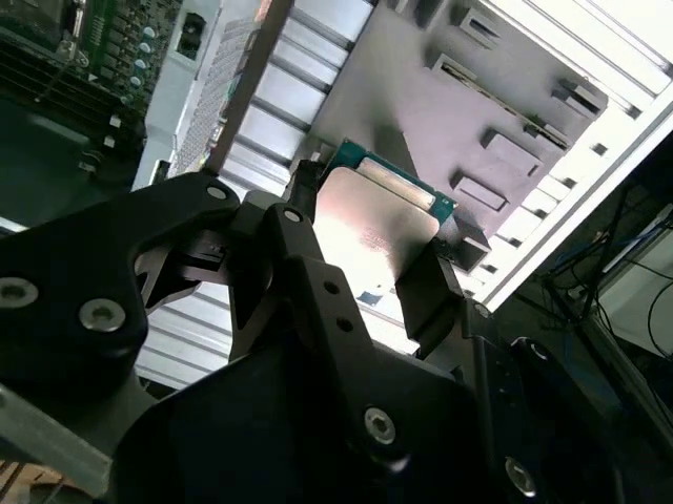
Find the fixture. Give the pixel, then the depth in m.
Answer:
(421,74), 0.355 m

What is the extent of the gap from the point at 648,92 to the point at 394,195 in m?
0.363

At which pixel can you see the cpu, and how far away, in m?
(378,225), 0.145 m

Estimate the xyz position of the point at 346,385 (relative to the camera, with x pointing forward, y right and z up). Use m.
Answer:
(0.065, 0.002, -0.021)

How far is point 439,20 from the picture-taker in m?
0.331

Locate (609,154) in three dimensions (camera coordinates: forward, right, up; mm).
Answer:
(396, 263, 91)

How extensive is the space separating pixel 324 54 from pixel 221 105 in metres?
0.102

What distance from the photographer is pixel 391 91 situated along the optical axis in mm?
364

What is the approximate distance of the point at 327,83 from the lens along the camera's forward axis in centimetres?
36.6

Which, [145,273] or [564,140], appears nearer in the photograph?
[145,273]

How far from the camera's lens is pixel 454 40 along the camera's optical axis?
338mm

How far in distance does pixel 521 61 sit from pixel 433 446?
1.193 feet

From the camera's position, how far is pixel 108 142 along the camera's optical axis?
0.357 m

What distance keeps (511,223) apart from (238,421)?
43.1 cm

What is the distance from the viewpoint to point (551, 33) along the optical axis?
34.0 cm

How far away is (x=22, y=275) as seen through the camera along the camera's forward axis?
2.39 inches

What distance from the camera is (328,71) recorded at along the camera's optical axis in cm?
36.0

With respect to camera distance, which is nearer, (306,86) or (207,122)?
(207,122)

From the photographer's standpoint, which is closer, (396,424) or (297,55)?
(396,424)
